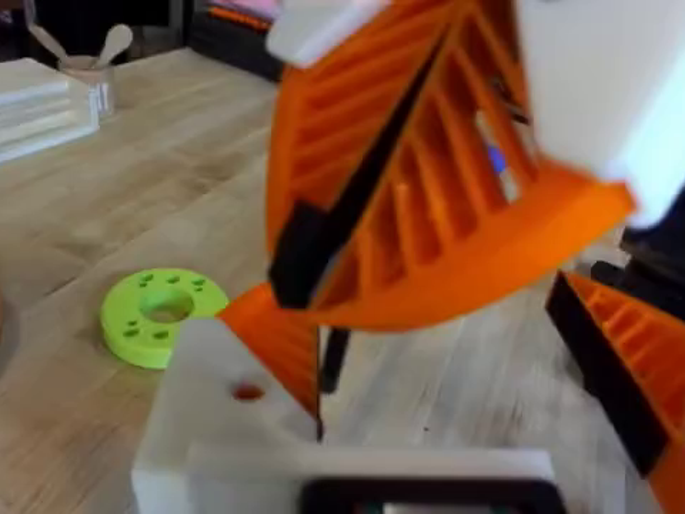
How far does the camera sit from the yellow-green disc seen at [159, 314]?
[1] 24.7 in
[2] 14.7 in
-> [2] 14.7 in
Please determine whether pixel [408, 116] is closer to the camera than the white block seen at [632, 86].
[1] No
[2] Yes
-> [1] No
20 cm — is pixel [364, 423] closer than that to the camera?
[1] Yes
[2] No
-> [2] No
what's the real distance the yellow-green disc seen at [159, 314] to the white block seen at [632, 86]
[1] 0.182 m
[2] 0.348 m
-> [2] 0.348 m
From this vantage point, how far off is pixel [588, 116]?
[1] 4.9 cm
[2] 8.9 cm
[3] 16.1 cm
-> [2] 8.9 cm
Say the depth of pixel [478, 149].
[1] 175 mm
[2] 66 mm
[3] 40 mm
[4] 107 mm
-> [4] 107 mm
